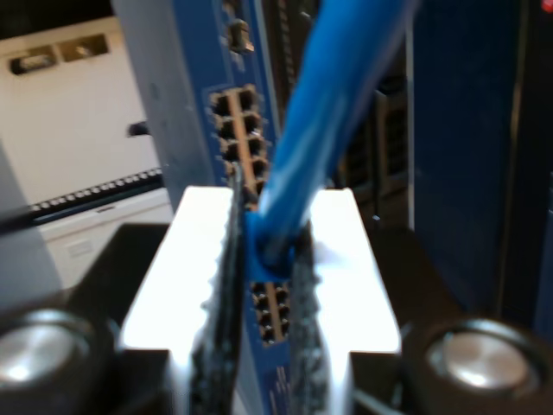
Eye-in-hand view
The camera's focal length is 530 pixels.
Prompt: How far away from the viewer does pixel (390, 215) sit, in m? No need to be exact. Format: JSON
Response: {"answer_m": 0.38}

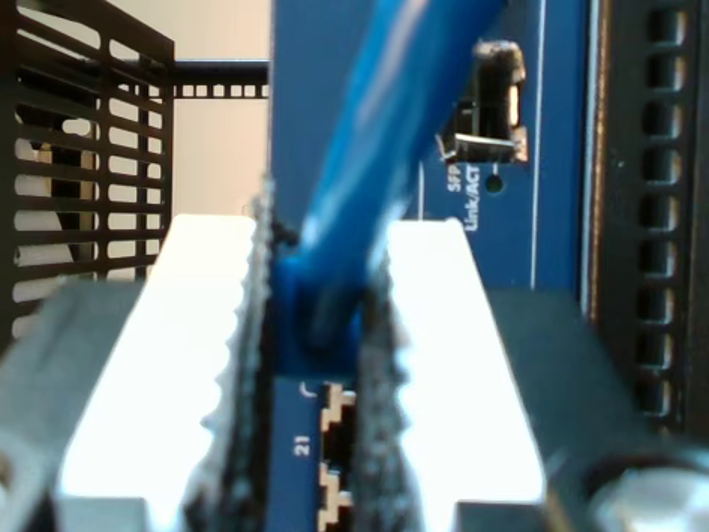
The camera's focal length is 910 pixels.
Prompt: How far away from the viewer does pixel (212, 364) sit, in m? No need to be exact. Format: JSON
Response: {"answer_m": 0.08}

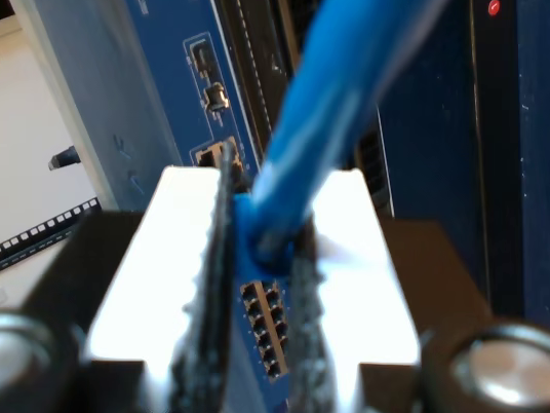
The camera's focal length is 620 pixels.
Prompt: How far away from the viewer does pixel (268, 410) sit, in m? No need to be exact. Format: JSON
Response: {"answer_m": 0.48}

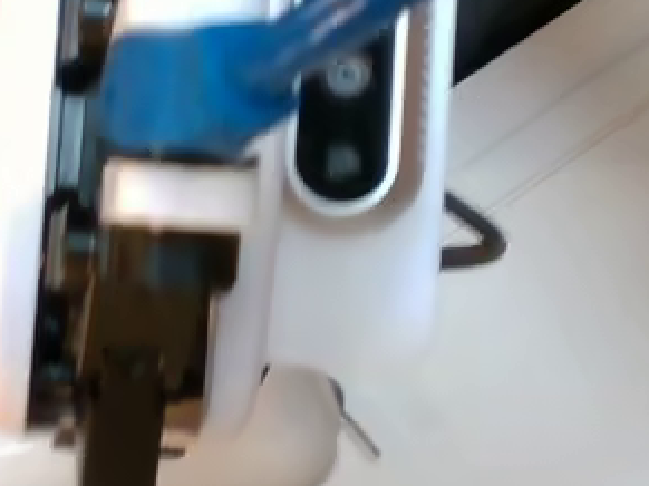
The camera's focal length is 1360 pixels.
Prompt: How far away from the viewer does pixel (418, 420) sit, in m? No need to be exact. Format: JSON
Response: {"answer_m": 1.52}

